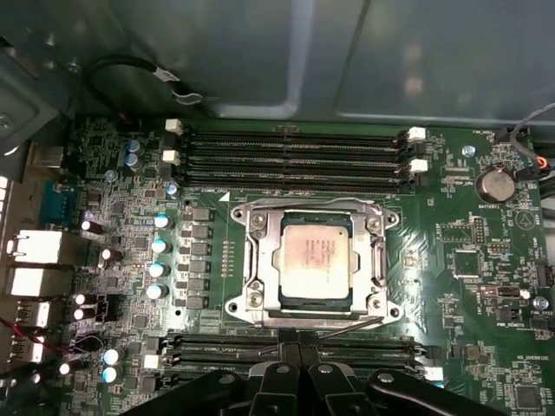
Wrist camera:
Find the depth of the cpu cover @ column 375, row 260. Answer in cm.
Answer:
20.2 centimetres
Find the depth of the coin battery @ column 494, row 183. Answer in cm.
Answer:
21.1 centimetres
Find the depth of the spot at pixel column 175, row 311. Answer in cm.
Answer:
20.0 centimetres
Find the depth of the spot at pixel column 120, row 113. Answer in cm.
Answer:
20.7 centimetres
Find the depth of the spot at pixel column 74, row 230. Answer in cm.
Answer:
20.8 centimetres
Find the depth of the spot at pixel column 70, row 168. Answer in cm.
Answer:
20.1 centimetres
